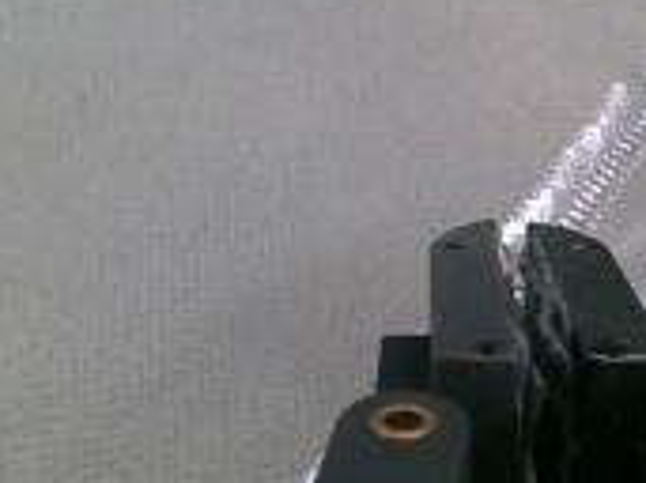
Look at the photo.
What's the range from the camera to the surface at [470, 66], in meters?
0.176 m.
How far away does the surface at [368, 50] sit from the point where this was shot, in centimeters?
17.8 cm.
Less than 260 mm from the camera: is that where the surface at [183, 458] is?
Yes.
